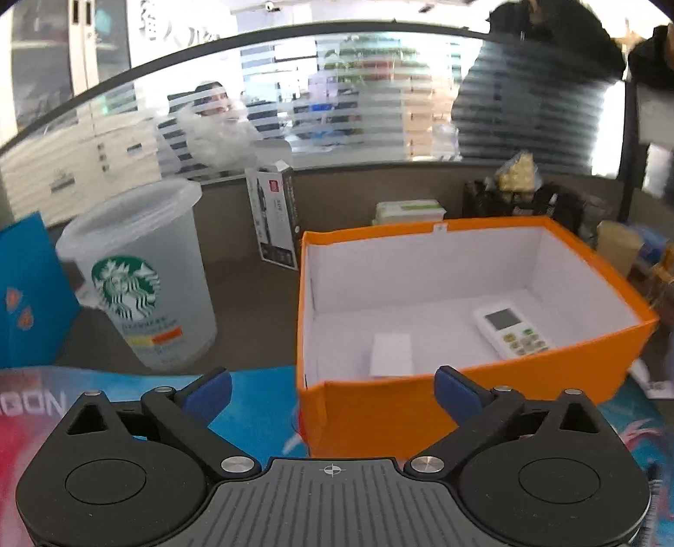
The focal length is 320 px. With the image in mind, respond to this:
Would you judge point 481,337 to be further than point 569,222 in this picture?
No

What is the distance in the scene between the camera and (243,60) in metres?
0.37

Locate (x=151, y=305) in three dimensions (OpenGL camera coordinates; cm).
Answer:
(-17.4, -2.8, -26.8)

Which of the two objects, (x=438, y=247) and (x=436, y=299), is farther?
(x=436, y=299)

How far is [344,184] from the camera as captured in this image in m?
0.47

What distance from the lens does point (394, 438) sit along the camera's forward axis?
0.617 feet

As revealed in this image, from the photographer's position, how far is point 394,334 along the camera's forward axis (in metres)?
0.30

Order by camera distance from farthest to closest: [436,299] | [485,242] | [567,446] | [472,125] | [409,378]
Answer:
[472,125], [436,299], [485,242], [409,378], [567,446]

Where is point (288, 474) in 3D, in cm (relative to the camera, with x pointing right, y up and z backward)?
(-1.0, -4.0, -5.5)

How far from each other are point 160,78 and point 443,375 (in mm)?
521

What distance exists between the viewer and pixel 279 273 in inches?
18.38

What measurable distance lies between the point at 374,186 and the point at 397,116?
112 millimetres

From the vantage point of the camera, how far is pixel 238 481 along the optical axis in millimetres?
52

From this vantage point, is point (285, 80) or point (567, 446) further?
point (285, 80)

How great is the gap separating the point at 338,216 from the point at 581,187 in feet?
1.52

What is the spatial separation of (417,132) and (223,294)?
36.7 centimetres

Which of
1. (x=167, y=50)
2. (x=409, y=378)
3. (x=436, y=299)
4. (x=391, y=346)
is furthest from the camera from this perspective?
(x=167, y=50)

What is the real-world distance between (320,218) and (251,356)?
24.9cm

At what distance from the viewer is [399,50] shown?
0.37 m

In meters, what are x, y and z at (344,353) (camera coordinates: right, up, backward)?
(0.007, -0.080, -0.319)

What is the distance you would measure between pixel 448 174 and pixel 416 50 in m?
0.20

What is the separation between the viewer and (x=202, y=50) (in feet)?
1.17

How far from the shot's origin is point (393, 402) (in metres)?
0.17
